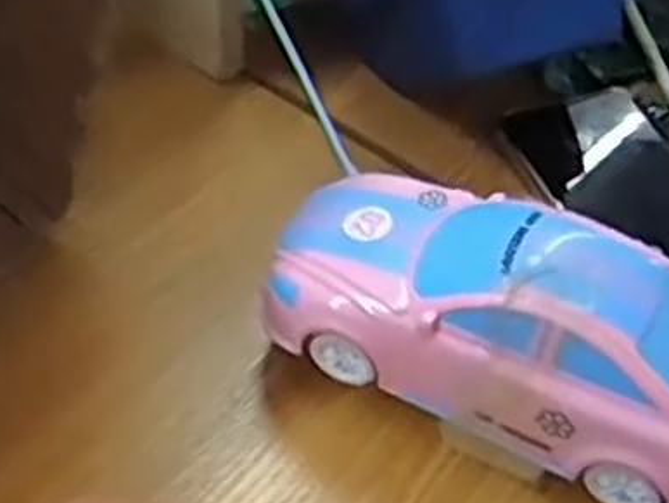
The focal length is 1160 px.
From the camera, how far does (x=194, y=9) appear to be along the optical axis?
0.583 meters

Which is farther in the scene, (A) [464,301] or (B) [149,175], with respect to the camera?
(B) [149,175]

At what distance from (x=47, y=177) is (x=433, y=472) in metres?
0.211

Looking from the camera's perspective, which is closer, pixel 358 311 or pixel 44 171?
pixel 358 311

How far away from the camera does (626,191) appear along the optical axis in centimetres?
58.7

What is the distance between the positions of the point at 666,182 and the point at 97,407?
0.956 feet

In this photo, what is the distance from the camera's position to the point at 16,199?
523mm

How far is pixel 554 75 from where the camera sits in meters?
0.614

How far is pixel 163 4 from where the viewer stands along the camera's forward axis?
595mm

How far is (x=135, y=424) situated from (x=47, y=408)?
37mm

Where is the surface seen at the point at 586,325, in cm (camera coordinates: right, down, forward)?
(8.7, 2.5, 40.5)

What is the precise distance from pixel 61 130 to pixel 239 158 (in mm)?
99

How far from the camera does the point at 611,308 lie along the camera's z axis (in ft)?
1.350

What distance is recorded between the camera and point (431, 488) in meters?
0.462

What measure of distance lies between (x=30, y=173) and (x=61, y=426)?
0.115 meters

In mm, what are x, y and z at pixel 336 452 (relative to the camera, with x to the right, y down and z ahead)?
(1, 80, 474)

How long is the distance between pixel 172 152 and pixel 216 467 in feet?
0.583

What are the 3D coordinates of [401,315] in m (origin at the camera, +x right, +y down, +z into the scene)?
(0.025, 0.023, 0.430)

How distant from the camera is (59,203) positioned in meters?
0.519

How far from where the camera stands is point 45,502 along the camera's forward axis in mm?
452

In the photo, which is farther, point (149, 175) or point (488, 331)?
point (149, 175)

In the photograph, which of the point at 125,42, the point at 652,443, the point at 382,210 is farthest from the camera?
the point at 125,42

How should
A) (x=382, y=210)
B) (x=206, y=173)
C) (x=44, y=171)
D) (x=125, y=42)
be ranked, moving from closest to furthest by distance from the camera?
(x=382, y=210)
(x=44, y=171)
(x=206, y=173)
(x=125, y=42)
